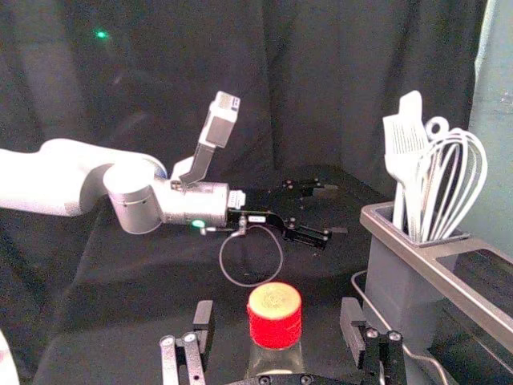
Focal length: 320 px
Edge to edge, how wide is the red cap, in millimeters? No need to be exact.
28
